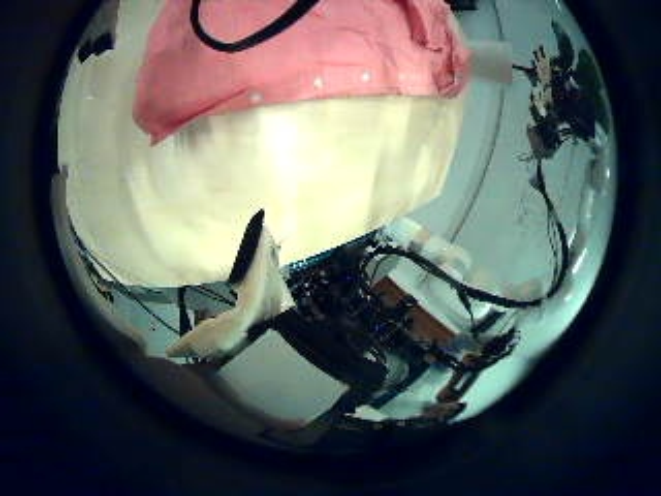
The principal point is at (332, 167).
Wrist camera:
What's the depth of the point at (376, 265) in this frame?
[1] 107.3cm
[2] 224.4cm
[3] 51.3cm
1
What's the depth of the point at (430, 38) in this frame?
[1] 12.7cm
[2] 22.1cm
2
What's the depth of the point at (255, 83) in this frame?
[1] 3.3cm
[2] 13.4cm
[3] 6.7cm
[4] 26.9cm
2
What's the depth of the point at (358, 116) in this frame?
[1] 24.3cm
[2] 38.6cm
1
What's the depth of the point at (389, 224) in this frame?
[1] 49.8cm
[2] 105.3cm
1
